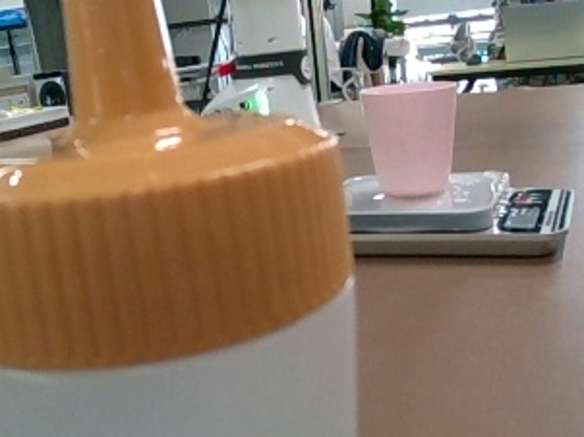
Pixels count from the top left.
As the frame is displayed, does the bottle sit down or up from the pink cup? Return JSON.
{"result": "down"}
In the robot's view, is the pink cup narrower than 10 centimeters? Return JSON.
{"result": true}
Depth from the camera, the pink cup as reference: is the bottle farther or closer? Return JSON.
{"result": "closer"}
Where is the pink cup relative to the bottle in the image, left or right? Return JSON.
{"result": "right"}
